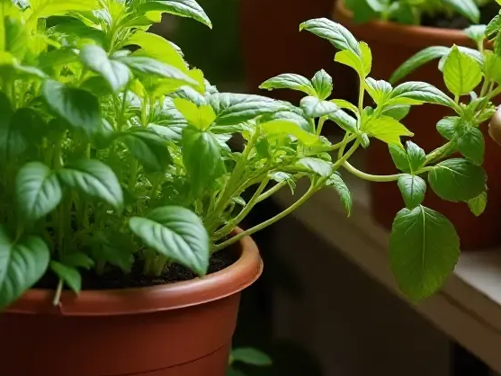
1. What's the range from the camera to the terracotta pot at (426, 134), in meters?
Measured from the camera, the terracotta pot at (426, 134) is 1.471 m away.
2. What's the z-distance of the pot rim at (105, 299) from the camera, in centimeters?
The z-distance from the camera to the pot rim at (105, 299) is 122.1 cm.
